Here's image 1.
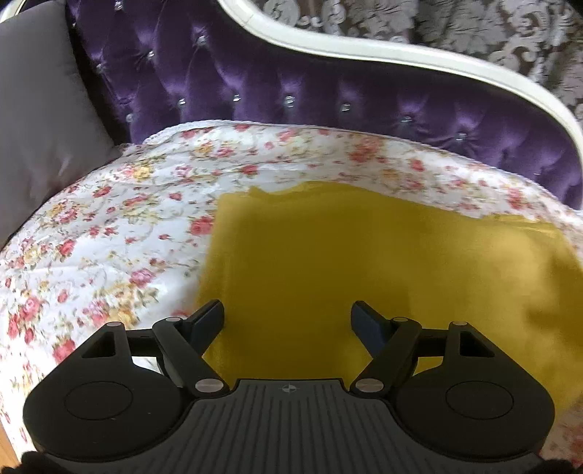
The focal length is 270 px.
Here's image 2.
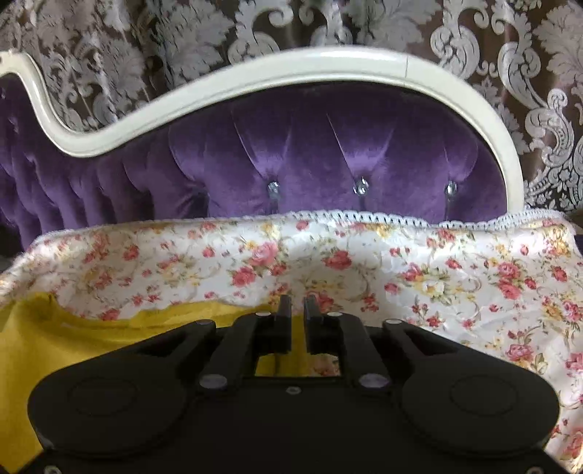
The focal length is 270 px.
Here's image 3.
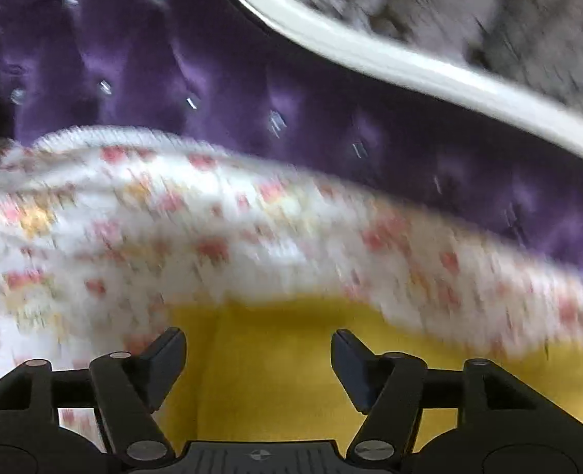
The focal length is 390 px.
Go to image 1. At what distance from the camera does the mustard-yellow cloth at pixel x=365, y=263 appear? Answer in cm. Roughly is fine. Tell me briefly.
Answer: Around 19 centimeters.
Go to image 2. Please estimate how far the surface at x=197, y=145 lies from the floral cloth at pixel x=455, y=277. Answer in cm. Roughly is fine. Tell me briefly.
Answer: Close to 29 centimeters.
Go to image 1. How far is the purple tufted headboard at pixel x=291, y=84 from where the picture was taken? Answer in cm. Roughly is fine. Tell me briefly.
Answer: 37 centimeters from the camera.
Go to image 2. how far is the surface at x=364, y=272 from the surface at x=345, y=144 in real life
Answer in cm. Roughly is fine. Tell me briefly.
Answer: I'd say 12 centimeters.
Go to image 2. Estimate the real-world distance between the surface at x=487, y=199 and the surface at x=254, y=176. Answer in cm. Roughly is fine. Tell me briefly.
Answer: Close to 26 centimeters.
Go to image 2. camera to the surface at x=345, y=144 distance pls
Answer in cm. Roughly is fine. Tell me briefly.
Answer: Somewhere near 24 centimeters.
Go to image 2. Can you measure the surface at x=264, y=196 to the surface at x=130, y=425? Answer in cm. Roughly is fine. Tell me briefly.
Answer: They're about 27 centimeters apart.
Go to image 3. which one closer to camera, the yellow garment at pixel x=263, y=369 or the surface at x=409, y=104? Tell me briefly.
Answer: That's the yellow garment at pixel x=263, y=369.
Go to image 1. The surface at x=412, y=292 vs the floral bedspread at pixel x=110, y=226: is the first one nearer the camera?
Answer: Yes.
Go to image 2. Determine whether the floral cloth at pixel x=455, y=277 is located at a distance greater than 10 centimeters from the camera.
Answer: Yes.
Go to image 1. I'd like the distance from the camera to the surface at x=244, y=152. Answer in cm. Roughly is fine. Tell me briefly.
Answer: Depth: 33 centimeters.
